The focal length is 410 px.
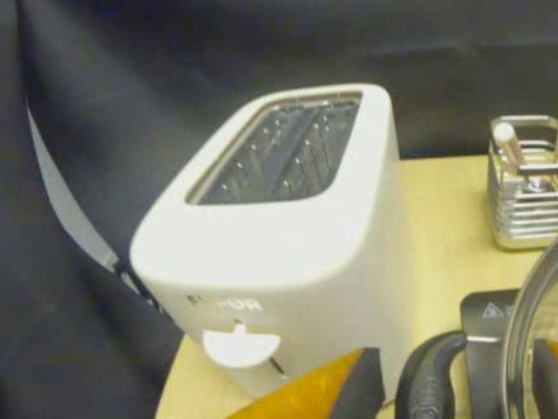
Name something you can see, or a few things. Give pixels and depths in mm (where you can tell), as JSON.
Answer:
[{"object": "white toaster", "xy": [282, 223], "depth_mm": 189}, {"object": "wire holder", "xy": [534, 179]}, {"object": "black induction cooktop", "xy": [482, 314], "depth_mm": 239}]

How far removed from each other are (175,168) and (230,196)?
1.217ft

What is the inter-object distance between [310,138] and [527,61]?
1.066ft

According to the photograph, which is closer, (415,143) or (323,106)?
(323,106)

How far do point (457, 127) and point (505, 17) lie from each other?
0.571ft

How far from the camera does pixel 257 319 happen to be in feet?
0.594

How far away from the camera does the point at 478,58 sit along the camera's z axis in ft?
1.317

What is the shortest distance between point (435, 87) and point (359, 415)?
43.9 centimetres

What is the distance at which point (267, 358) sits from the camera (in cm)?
17.7

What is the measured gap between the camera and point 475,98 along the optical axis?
17.16 inches

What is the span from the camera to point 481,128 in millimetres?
461

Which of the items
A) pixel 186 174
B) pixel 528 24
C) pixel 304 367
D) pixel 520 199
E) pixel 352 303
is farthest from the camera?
pixel 528 24

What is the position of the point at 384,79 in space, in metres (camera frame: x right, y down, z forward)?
(0.118, -0.177, 0.448)

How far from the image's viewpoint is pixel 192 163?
0.872 feet

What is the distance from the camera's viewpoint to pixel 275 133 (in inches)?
11.50

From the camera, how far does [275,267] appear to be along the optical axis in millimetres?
167

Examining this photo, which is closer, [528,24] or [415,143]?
[528,24]

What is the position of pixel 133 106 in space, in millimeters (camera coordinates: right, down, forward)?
(-213, -147, 524)
